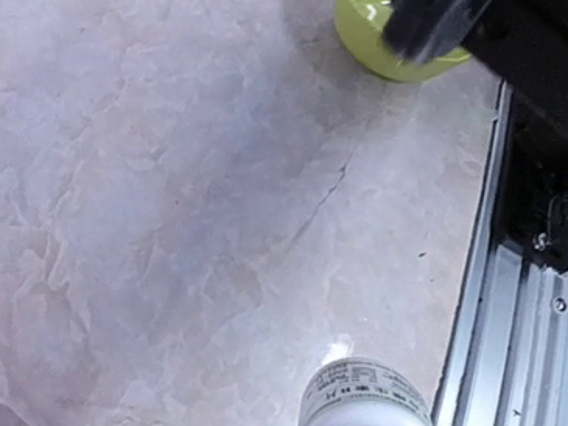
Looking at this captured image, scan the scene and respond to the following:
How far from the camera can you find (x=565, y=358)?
0.325m

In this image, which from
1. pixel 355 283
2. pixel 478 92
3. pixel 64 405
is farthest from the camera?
pixel 478 92

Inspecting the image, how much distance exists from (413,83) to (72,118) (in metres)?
0.239

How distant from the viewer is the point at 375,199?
13.08 inches

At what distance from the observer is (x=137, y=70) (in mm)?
314

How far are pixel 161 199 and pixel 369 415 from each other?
8.32 inches

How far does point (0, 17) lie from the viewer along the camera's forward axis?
0.296 meters

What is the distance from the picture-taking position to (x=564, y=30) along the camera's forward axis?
0.401 ft

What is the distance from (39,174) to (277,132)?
0.462 feet

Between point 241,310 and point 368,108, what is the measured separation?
168 millimetres

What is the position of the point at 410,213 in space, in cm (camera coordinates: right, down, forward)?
(7.8, 0.1, 33.7)

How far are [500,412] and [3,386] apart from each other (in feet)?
0.880

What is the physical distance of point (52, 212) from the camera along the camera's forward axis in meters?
0.262

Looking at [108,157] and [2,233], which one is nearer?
[2,233]

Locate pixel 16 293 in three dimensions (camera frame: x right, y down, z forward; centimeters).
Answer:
(-12.8, 3.8, 24.0)

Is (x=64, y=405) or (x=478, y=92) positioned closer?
(x=64, y=405)

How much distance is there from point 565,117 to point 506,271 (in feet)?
0.765

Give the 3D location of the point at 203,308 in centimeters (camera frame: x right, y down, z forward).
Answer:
(-4.0, 4.7, 26.8)

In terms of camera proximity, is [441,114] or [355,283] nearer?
[355,283]

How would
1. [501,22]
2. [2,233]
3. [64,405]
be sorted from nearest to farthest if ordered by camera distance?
[501,22] < [64,405] < [2,233]

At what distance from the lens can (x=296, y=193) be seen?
0.315m

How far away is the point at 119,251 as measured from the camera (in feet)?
0.873

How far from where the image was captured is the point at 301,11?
0.382 meters
